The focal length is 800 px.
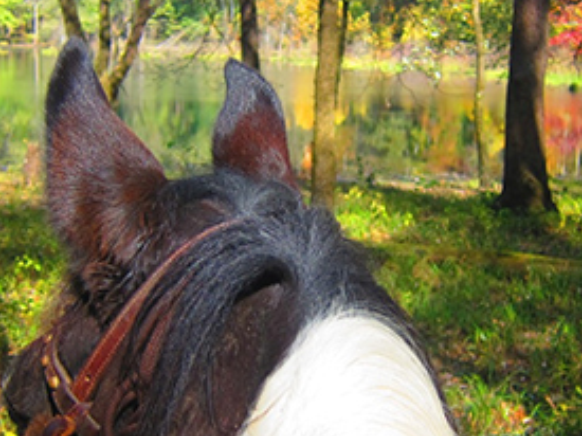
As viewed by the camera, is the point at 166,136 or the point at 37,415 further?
the point at 166,136

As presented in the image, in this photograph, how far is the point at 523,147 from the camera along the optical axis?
9360 mm

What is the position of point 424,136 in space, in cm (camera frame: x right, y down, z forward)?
(411, -249, 2450)

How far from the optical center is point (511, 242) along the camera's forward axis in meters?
7.97

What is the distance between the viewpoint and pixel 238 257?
1110mm

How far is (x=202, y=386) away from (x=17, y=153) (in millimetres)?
18598

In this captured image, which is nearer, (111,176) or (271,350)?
(271,350)

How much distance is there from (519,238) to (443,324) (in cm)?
303

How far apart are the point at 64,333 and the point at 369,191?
33.8 feet

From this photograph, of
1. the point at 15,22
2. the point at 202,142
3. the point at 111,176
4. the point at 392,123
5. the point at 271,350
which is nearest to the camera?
the point at 271,350

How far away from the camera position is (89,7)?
48.3 m

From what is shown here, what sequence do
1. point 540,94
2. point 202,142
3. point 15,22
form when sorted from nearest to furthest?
point 540,94, point 202,142, point 15,22

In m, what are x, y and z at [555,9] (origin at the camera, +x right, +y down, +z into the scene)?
(4.77, -3.75, 14.31)

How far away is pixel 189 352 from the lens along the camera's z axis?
1.07 m

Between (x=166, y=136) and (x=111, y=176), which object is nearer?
(x=111, y=176)

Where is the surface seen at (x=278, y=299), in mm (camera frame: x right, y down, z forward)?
(-17, 113, 1110)

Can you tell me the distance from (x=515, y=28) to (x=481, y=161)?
5422 mm

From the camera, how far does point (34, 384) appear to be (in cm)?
139

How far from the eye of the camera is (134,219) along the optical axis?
1.28 metres

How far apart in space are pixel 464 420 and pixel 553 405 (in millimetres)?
493

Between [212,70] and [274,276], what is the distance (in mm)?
35950

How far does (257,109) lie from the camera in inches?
66.5

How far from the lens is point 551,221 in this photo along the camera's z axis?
8.70 m
